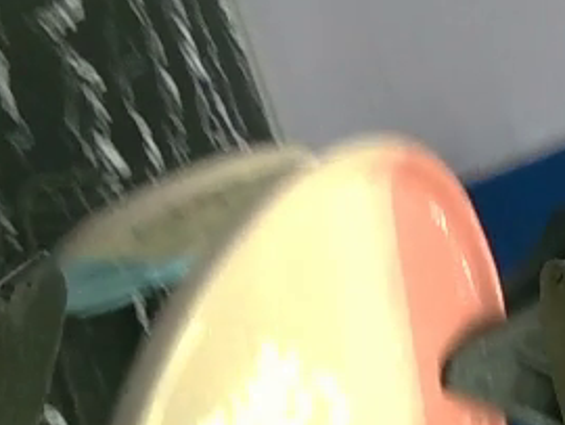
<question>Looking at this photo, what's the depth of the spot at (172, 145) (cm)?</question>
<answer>75.1</answer>
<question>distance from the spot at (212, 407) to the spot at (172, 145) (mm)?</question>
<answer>564</answer>
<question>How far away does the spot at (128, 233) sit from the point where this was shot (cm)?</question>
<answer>47.1</answer>
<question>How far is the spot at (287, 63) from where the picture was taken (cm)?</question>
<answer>98.0</answer>
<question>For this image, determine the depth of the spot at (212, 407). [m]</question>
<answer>0.204</answer>
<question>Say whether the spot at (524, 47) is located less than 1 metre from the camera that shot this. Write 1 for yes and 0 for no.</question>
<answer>1</answer>
